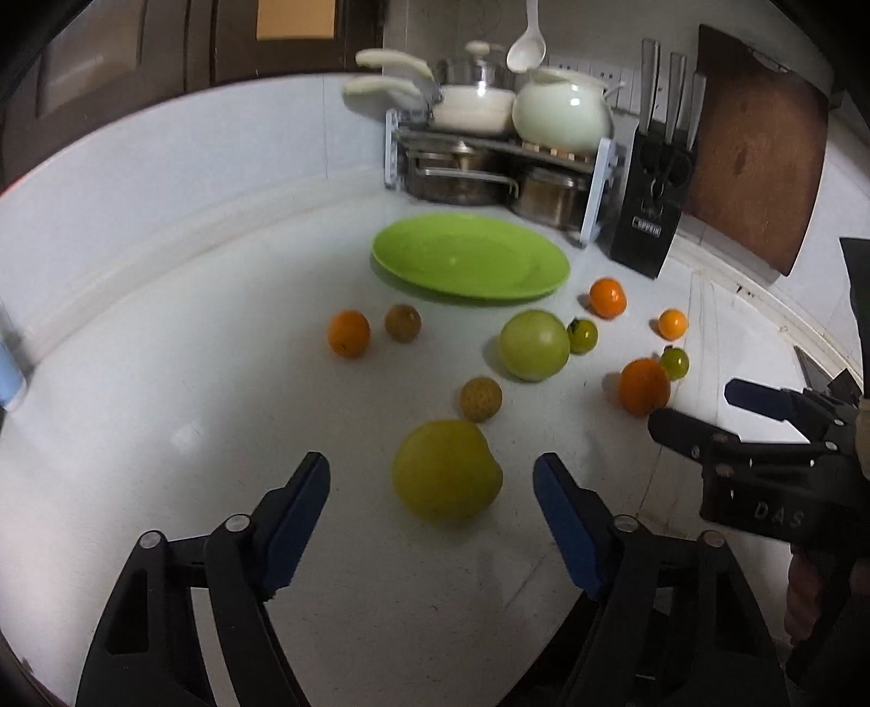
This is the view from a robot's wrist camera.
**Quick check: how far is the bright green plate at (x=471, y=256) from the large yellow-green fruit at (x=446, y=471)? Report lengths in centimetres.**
29.5 cm

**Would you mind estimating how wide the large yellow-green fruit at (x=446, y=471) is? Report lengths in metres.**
0.046 m

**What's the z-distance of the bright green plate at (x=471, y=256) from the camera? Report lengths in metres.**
0.369 m

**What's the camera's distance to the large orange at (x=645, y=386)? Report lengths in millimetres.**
193 mm

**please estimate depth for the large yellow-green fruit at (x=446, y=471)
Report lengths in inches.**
5.3 in

